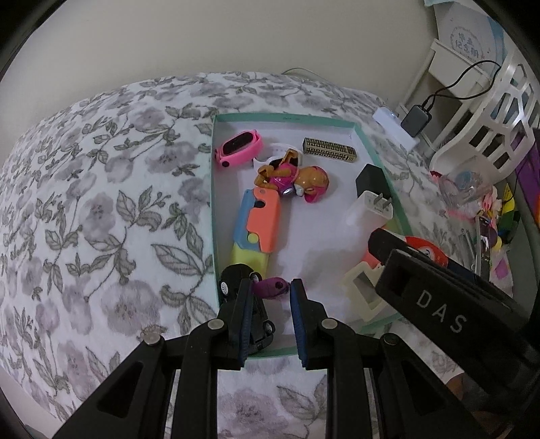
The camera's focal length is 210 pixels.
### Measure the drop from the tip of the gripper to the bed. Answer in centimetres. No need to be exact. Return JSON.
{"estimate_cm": 7}

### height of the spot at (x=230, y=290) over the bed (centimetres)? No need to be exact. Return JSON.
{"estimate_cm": 3}

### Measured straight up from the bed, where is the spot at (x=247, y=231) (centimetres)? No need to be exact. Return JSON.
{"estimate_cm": 2}

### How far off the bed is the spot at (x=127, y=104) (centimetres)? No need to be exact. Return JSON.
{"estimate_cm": 0}

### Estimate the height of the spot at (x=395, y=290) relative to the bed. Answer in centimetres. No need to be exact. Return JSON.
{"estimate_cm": 14}

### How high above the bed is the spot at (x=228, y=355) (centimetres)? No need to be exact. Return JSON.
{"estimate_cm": 12}

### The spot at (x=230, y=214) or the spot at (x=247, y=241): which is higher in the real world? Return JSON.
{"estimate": "spot at (x=247, y=241)"}

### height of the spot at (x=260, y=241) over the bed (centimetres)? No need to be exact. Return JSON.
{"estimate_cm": 2}

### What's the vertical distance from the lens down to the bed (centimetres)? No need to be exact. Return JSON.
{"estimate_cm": 20}

